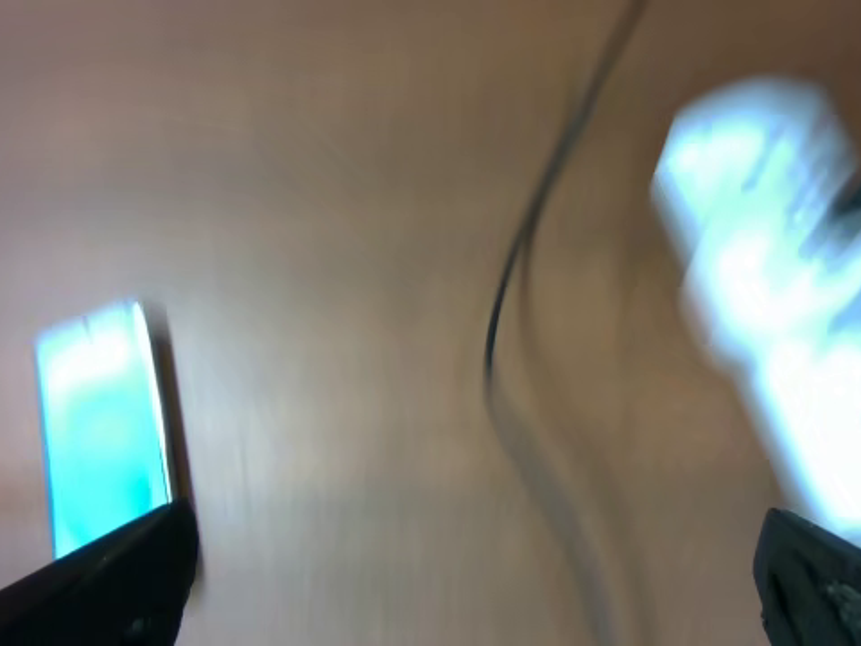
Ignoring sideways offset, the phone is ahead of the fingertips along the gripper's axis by 0.174 meters.
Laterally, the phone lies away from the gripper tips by 0.193 meters to the left.
